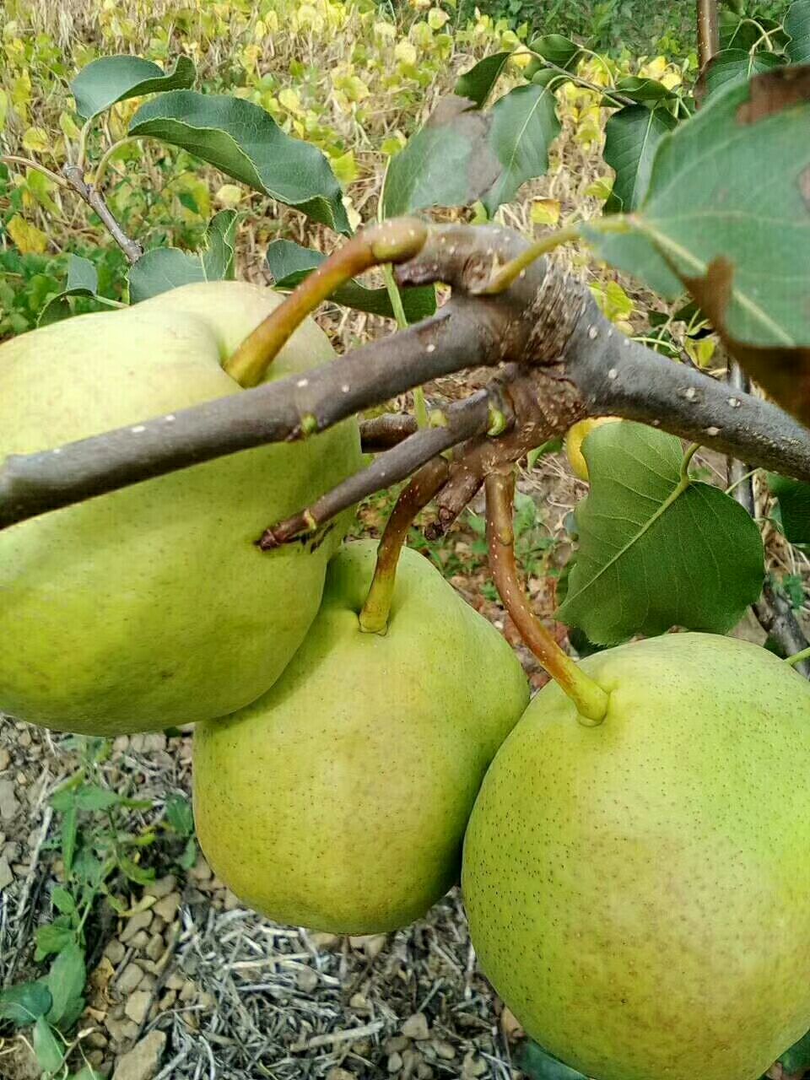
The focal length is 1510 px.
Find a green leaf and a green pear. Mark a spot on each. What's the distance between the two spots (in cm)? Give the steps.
Green leaf: pixel (246, 150), depth ≈ 40.5 cm
Green pear: pixel (359, 755), depth ≈ 37.7 cm
Gap across the image ≈ 16.1 cm
Depth gap = 40.5 − 37.7 = 2.8 cm
Distance = √(gap across the image² + depth gap²) = √(16.1² + 2.8²) = 16.3 cm
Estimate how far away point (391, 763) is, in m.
0.379
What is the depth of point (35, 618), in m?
0.316
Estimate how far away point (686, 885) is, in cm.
34.7
